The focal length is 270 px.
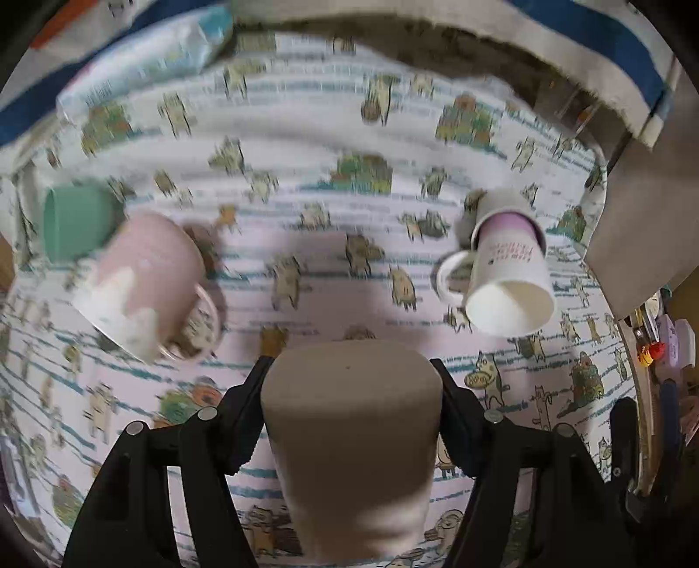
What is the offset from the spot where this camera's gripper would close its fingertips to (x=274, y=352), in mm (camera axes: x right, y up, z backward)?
(-55, -11, -63)

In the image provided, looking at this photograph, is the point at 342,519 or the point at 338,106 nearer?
the point at 342,519

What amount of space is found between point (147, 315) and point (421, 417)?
16.3 cm

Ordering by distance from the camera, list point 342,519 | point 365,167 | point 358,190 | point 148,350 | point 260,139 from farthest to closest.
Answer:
1. point 358,190
2. point 365,167
3. point 260,139
4. point 148,350
5. point 342,519

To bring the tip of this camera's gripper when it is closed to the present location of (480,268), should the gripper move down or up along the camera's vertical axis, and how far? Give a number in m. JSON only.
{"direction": "up", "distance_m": 0.053}

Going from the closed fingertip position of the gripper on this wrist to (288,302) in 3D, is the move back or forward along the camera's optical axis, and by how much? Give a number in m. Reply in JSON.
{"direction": "forward", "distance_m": 0.087}

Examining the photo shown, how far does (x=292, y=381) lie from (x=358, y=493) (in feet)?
0.160

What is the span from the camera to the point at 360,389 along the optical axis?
8.7 centimetres

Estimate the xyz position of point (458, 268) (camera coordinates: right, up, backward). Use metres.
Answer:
(0.112, 0.023, -0.257)

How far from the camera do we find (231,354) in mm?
187

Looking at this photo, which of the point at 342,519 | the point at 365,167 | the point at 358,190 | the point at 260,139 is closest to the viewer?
the point at 342,519

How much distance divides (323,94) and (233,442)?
0.257 metres

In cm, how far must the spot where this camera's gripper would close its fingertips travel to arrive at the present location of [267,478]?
10.6

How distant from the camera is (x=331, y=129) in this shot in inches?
8.96

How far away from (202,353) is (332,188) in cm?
22.5

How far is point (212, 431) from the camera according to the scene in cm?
6.6

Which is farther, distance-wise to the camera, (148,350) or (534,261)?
(534,261)

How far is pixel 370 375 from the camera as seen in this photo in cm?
9.2

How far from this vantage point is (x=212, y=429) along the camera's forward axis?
66 millimetres

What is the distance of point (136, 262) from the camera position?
0.131 meters

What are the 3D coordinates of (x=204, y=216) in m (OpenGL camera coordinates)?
(-0.154, 0.080, -0.251)

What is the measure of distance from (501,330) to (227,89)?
1.099ft

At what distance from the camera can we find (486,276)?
0.613 ft

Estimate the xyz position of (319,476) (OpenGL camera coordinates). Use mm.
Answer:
(-10, -64, -77)

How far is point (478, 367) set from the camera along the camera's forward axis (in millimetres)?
204

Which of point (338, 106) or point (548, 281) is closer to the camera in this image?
point (548, 281)

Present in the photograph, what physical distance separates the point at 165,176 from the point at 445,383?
0.330 m
